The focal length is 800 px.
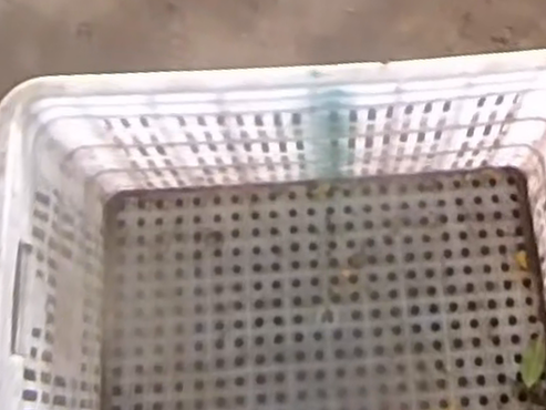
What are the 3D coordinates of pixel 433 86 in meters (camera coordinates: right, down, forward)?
(0.142, -0.105, 0.696)

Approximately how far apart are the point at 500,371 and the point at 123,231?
444mm

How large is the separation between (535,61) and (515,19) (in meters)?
0.333

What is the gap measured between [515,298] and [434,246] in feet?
0.349

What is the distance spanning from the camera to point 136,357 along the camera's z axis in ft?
2.922

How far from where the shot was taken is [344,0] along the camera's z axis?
1000mm

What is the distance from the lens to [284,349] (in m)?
0.886

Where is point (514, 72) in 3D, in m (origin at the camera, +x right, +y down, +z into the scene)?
(0.214, -0.117, 0.689)

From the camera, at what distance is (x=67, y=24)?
1022 millimetres

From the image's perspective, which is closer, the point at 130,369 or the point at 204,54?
the point at 130,369

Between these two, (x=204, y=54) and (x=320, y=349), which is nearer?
(x=320, y=349)

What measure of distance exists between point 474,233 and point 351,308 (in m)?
0.166

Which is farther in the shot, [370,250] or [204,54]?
[204,54]

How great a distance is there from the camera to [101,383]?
2.888ft

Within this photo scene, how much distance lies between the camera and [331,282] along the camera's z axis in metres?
0.900

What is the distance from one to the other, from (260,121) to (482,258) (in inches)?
12.65

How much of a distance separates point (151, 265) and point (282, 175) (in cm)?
17.5

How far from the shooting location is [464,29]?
3.228ft

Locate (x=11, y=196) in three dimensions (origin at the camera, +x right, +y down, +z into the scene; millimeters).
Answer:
(-210, -8, 685)

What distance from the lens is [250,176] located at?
0.906m

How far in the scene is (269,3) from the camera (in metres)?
1.012
